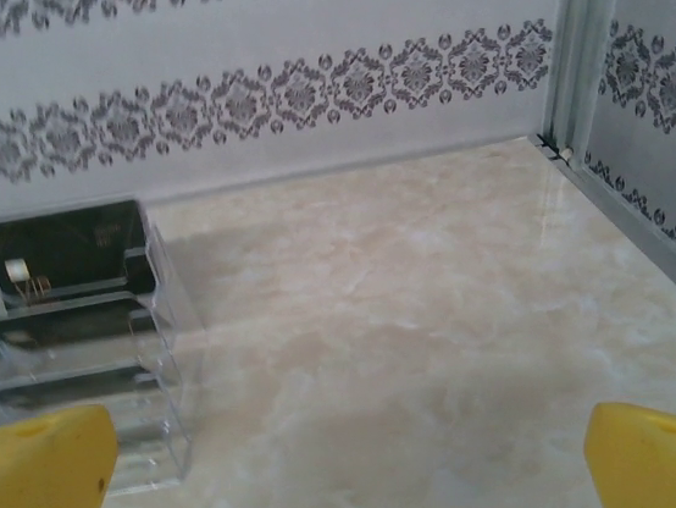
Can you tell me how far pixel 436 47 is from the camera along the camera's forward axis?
471 millimetres

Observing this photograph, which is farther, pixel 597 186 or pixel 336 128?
pixel 336 128

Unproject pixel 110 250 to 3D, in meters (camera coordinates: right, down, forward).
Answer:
(-0.125, -0.002, 0.266)

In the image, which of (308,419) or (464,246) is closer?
(308,419)

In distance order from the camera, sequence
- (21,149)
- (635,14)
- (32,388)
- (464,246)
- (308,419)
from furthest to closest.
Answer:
(21,149)
(635,14)
(464,246)
(308,419)
(32,388)

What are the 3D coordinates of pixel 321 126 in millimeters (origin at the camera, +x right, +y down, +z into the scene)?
(-17, -134, 503)

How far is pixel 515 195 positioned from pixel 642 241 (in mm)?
107

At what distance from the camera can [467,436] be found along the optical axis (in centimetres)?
25.6

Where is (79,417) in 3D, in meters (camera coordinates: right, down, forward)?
(-0.046, 0.029, 0.086)

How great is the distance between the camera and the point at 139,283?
10.54 inches

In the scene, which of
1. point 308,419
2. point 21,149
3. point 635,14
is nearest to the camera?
point 308,419

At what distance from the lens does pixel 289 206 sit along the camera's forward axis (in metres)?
0.456

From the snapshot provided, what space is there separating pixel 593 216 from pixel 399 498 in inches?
10.93

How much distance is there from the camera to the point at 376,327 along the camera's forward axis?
0.324 m

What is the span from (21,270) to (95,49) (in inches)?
10.25

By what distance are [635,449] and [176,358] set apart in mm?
298

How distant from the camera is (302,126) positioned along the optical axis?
50.0 centimetres

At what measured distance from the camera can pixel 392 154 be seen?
51.7cm

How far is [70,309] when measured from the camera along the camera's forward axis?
0.246 meters

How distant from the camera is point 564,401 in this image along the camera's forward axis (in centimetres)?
26.3

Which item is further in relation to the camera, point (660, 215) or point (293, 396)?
point (660, 215)

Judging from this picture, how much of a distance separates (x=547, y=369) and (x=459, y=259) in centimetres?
11.2

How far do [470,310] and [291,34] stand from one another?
305 millimetres
